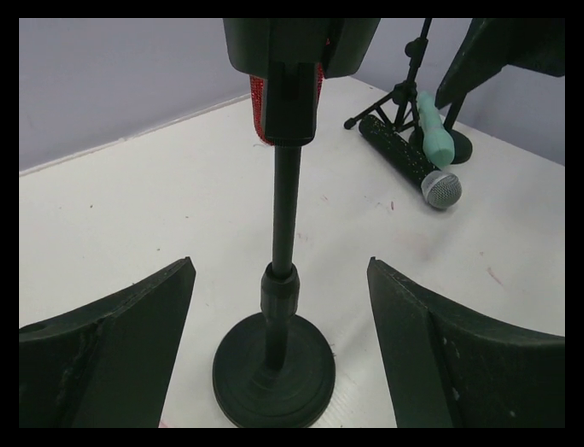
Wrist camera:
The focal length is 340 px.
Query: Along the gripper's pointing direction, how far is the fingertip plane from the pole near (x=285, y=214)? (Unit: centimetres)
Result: about 2.5 centimetres
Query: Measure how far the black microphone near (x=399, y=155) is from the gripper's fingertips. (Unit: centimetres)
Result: about 42.8 centimetres
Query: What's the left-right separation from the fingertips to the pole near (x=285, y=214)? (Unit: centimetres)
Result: 0.2 centimetres to the right
